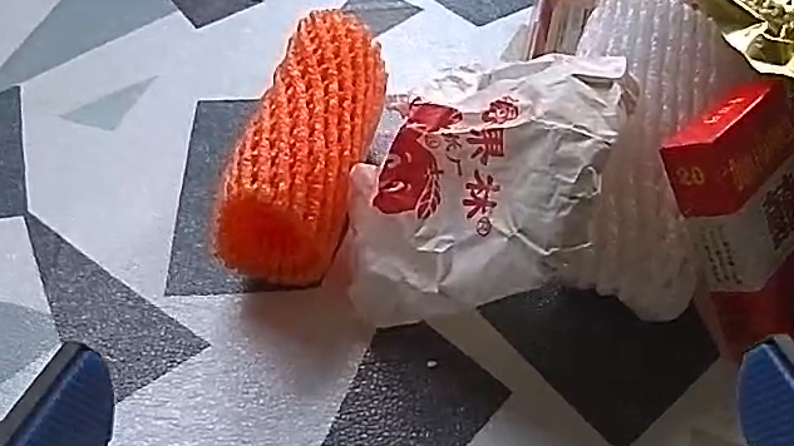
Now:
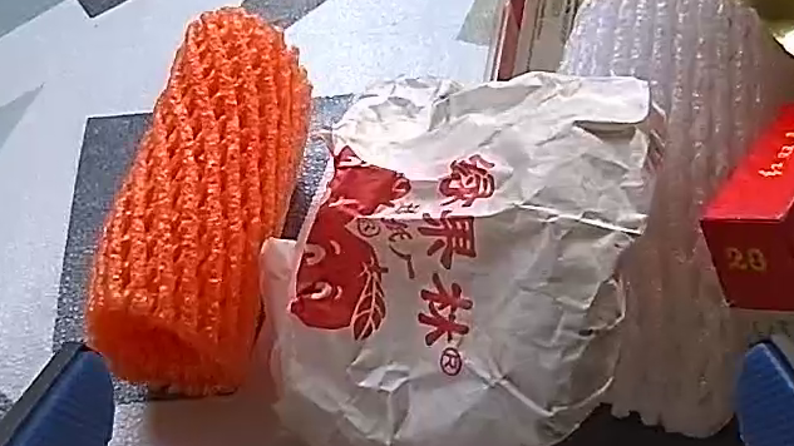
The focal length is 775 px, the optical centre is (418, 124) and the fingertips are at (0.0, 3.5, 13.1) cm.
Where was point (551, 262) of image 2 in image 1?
[551, 153]
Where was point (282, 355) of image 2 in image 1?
[360, 246]
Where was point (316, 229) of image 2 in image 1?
[395, 146]
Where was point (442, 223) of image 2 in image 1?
[482, 134]
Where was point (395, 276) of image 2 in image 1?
[448, 175]
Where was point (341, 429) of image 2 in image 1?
[402, 293]
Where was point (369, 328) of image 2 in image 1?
[428, 212]
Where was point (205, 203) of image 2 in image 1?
[313, 135]
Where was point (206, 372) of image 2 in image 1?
[302, 261]
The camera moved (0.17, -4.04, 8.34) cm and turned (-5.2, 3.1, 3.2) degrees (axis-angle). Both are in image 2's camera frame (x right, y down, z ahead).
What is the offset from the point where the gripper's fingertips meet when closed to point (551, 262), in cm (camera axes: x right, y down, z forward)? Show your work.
Match in image 1: (551, 153)
Lens distortion: small
With the camera's turn undone = (551, 153) rotated by (5.2, -3.1, -3.2) degrees = (508, 76)
Shift in y = 76 - 262 = -186 px
Pixels from centre = 76 - 124 = -48 px
Depth = (focal length * move down - pixels from centre * move ahead) / shift = (775 * (-4.04) - (-48) * 8.34) / (-186) = (-3131 - (-400.32)) / (-186) = -2730.68 / (-186) = 14.7 cm
Right of the camera = (x - centre x) * depth / focal length = (551 - 418) * 14.7 / 775 = 2.5 cm
Down from the camera = (y - centre y) * depth / focal length = (262 - 124) * 14.7 / 775 = 2.6 cm
Offset = (right, down, depth) - fingertips = (2.5, 2.6, 14.7) - (0.0, 3.5, 13.1) = (2.5, -0.9, 1.6) cm
Is that point where the fingertips would close? no
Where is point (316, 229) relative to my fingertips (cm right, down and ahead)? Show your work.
Match in image 1: (395, 146)
Lens distortion: small
With the camera's turn undone = (395, 146) rotated by (5.2, -3.1, -3.2) degrees = (352, 78)
Shift in y = 78 - 229 = -151 px
Pixels from centre = 78 - 124 = -46 px
Depth = (focal length * move down - pixels from centre * move ahead) / shift = (775 * (-4.04) - (-46) * 8.34) / (-151) = (-3131 - (-383.64)) / (-151) = -2747.36 / (-151) = 18.2 cm
Right of the camera = (x - centre x) * depth / focal length = (316 - 418) * 18.2 / 775 = -2.4 cm
Down from the camera = (y - centre y) * depth / focal length = (229 - 124) * 18.2 / 775 = 2.5 cm
Offset = (right, down, depth) - fingertips = (-2.4, 2.5, 18.2) - (0.0, 3.5, 13.1) = (-2.4, -1.0, 5.1) cm
Is that point where the fingertips would close? no
